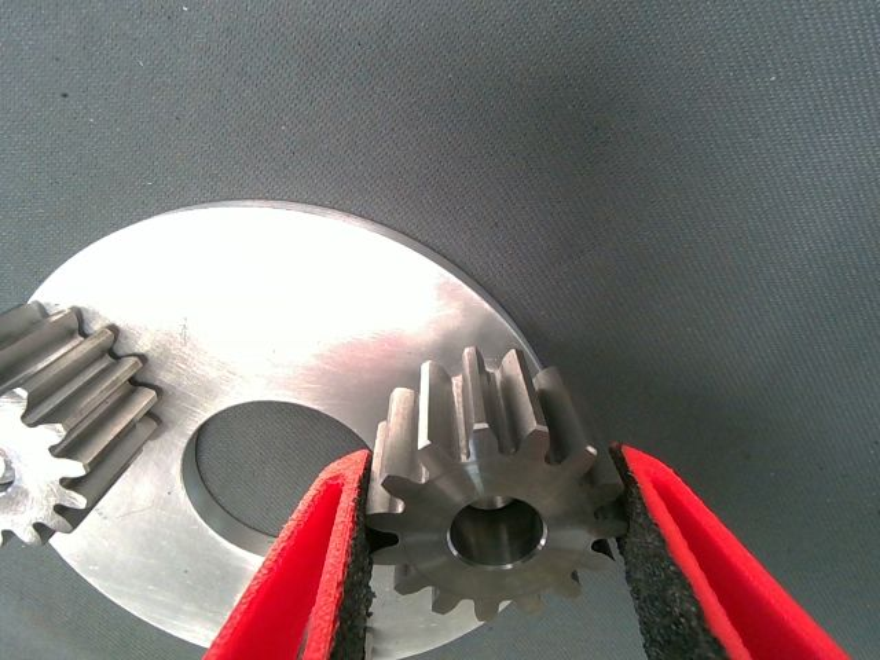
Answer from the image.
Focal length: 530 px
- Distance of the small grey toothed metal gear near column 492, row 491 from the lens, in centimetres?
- Approx. 7.9 cm
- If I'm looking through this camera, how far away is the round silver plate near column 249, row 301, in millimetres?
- Approx. 106 mm
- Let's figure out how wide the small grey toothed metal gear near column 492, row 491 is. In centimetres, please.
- Approx. 3.9 cm
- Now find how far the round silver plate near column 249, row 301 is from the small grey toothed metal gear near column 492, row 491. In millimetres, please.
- Approx. 62 mm
